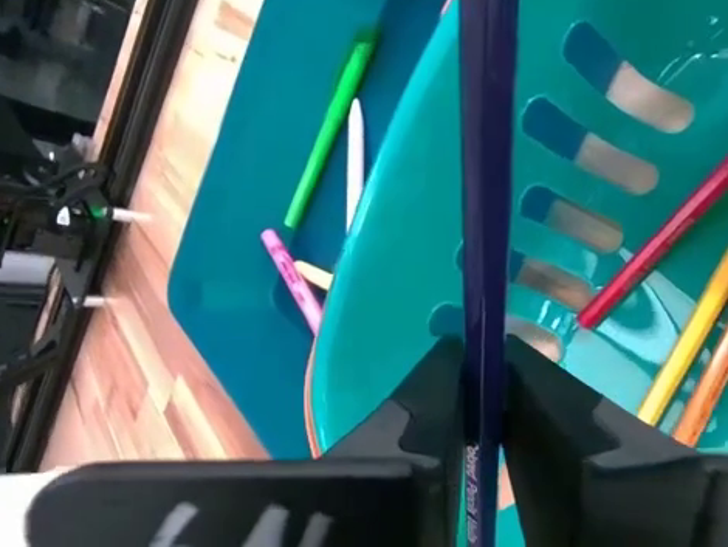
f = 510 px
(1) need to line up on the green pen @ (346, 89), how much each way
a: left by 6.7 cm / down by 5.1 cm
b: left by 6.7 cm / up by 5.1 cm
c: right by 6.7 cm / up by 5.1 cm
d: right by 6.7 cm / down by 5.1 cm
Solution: b
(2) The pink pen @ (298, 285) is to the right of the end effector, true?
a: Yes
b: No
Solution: b
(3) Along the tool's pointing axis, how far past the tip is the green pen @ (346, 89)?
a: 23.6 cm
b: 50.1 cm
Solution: a
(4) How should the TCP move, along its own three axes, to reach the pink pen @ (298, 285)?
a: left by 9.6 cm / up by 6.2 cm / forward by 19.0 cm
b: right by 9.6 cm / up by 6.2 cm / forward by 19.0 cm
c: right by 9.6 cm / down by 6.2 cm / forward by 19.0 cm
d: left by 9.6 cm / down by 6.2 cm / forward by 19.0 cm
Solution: d
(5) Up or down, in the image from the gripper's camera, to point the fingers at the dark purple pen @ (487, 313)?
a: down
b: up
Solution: b
